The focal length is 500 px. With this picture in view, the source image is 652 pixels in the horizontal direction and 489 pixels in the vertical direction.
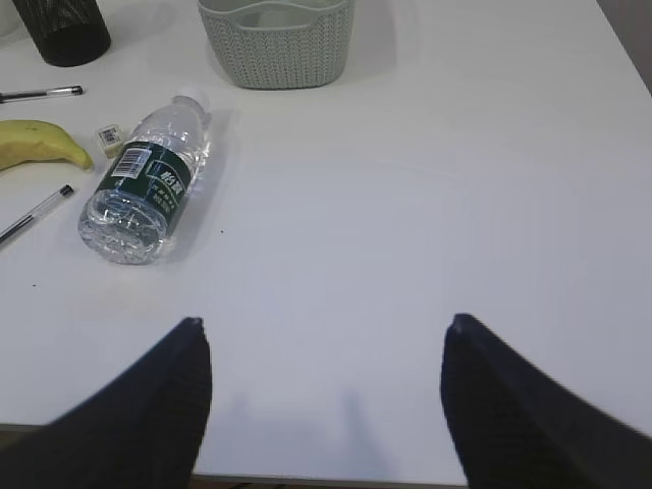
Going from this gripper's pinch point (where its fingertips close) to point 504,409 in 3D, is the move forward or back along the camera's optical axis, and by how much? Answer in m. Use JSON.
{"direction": "back", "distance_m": 0.037}

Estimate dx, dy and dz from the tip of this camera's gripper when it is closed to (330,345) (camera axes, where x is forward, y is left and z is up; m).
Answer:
(0.229, -0.003, -0.060)

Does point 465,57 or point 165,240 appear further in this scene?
point 465,57

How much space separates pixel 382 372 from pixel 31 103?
464 millimetres

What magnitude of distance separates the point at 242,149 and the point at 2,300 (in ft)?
0.758

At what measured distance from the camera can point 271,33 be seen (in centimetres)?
46.5

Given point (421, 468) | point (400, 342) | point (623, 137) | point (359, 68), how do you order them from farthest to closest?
point (359, 68) → point (623, 137) → point (400, 342) → point (421, 468)

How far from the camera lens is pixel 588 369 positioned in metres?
0.333

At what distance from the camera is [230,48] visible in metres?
0.486

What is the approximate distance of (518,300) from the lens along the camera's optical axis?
0.366m

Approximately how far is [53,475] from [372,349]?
0.976 ft

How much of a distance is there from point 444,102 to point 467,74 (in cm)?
5.3

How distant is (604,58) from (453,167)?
23.9 centimetres

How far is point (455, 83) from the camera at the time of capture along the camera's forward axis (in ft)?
1.724

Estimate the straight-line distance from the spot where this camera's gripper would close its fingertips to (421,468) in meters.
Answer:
0.225

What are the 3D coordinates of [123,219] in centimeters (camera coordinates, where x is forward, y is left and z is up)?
(36.6, 14.9, 0.4)

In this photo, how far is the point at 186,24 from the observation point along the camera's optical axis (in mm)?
618

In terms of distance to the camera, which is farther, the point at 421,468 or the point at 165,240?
the point at 165,240

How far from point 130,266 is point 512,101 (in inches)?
15.35

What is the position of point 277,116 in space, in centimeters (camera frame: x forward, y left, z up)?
(50.6, 5.1, 10.9)

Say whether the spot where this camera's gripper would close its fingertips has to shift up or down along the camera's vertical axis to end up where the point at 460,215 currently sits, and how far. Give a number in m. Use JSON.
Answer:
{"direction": "up", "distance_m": 0.033}

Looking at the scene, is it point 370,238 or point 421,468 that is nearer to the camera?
point 421,468

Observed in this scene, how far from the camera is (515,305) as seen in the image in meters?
0.363

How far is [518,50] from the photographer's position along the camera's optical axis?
0.556 meters

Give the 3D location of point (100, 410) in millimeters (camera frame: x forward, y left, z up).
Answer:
(79, 36, -29)

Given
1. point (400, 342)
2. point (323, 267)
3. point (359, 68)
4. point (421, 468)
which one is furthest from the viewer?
point (359, 68)

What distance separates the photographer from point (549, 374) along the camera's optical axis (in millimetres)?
332
